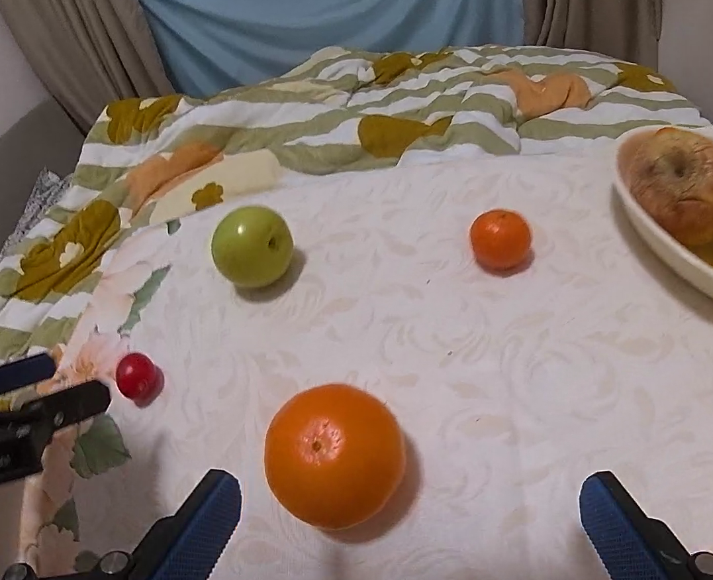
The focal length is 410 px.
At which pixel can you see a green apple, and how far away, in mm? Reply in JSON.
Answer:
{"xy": [253, 246], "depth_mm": 243}

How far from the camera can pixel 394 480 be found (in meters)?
0.142

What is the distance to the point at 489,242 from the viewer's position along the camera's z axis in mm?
216

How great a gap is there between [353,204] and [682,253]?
0.748 feet

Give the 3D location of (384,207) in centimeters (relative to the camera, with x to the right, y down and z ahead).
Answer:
(1.9, -6.1, 29.7)

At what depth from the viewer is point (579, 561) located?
118mm

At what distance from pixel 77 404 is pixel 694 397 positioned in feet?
1.018

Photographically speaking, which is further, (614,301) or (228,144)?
(228,144)

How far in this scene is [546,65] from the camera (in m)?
0.874

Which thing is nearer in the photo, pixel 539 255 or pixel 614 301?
pixel 614 301

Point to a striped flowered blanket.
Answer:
[341,101]

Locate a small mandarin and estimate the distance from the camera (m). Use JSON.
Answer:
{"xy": [500, 240], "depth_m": 0.213}

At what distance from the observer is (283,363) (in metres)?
0.226

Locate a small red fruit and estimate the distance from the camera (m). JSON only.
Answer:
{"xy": [137, 376], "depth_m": 0.229}

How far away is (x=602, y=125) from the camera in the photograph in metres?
0.657

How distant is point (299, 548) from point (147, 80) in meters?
1.602

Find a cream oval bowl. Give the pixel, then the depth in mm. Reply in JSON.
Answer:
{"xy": [678, 253], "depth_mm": 165}

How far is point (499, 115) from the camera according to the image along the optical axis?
65.5 centimetres

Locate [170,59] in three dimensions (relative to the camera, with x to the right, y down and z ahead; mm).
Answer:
(-756, -944, 1312)

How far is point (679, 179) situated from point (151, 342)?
359 millimetres

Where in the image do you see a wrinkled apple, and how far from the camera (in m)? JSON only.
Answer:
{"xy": [683, 185], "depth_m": 0.165}

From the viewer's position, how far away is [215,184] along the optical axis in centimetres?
73.3

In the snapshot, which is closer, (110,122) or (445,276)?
(445,276)
